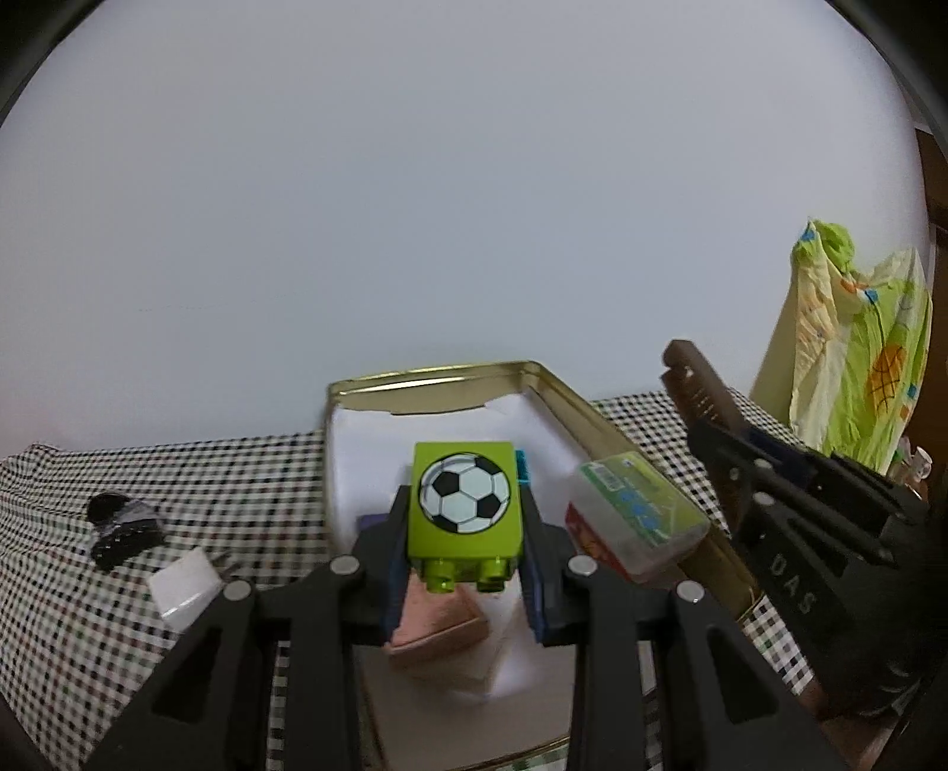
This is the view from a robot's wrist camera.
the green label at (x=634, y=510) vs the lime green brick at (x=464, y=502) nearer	lime green brick
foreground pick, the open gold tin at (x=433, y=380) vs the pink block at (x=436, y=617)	pink block
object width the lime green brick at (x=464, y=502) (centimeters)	3
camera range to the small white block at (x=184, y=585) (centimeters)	14
